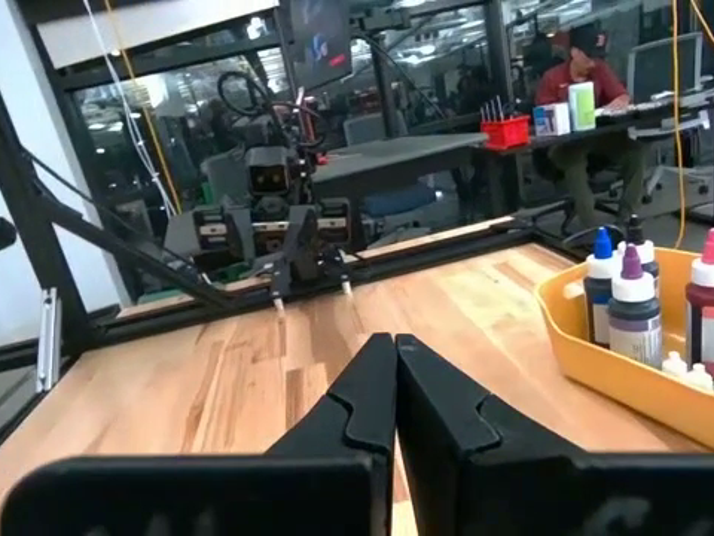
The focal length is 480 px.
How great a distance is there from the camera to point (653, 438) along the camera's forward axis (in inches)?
13.24

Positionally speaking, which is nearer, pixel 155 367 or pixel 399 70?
pixel 155 367

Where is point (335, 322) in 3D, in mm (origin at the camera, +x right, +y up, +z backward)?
(-29, -72, -641)

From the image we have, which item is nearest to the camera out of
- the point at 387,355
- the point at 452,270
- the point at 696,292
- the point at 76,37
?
the point at 387,355

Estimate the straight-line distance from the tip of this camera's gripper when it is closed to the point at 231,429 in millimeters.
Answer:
389

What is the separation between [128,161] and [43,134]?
22.36 inches

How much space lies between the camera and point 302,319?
0.669 meters

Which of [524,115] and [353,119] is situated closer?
[524,115]

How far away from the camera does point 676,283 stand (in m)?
0.432

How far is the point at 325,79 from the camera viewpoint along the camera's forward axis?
45.71 inches

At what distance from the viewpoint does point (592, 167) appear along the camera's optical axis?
9.678 feet

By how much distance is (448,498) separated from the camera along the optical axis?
6.7cm

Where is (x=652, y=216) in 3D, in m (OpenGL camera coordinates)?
(1.932, 0.336, -3.155)

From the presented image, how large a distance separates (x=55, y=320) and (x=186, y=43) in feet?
10.816

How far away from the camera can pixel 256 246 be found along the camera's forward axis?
1.894 feet

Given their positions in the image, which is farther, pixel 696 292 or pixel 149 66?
pixel 149 66

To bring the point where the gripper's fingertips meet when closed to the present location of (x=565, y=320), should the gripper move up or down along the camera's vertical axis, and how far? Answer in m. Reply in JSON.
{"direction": "down", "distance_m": 0.029}

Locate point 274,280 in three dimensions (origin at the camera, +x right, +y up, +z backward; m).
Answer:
(-0.129, -0.020, -0.753)

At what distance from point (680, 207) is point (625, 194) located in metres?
0.510

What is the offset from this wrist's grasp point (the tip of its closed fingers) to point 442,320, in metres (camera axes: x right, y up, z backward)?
(0.093, -0.045, -0.472)

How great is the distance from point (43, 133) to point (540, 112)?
3097mm

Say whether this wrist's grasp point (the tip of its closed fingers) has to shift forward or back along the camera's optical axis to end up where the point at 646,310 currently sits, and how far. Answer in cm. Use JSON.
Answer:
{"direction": "forward", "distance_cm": 24.0}

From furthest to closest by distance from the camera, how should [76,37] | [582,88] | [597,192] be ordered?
[76,37] → [597,192] → [582,88]

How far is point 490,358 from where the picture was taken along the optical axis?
480 millimetres

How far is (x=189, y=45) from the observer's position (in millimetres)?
3414

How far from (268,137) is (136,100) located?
134.24 inches

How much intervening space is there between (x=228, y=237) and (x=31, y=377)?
1.205ft
